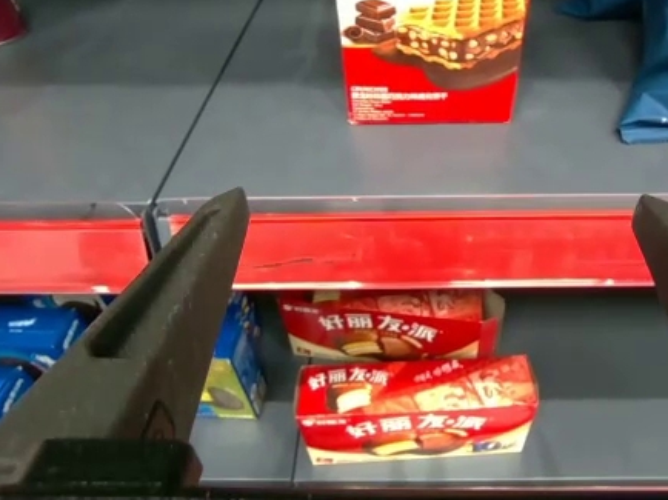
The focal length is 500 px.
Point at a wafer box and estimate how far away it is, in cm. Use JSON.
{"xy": [434, 31], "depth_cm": 28.1}
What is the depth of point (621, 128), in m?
0.292
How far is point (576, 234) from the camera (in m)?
0.253
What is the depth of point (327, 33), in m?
0.415
